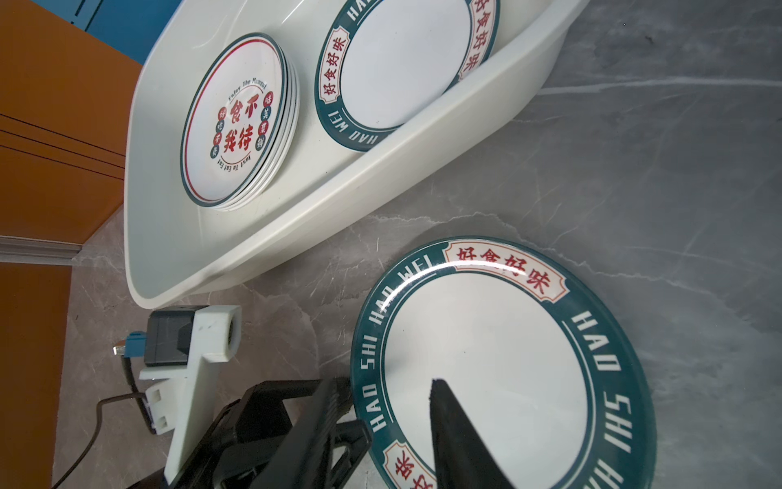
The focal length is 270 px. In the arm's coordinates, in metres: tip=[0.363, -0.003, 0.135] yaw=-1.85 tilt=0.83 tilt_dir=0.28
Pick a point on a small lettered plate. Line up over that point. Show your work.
Small lettered plate: at (476, 314)
Going straight down, the gripper lands at: (463, 343)
Gap right in the picture ≈ 0.010 m
Gap up in the picture ≈ 0.019 m
Picture right, in the arm's axes = (cos(yaw), sin(yaw)) = (cos(-1.85), sin(-1.85)) = (-0.276, -0.961)
Picture up, in the arm's axes = (-sin(yaw), cos(yaw)) = (0.961, -0.276)
Move = gap right * picture right + gap up * picture up = 0.010 * (-0.276, -0.961) + 0.019 * (0.961, -0.276) = (0.015, -0.015) m
New position = tip + move = (0.363, -0.003) + (0.015, -0.015) = (0.378, -0.018) m
Distance to move = sqrt(0.015^2 + (-0.015)^2) = 0.021 m
Lined up before the move (within 0.02 m)? 0.021 >= 0.02, so no
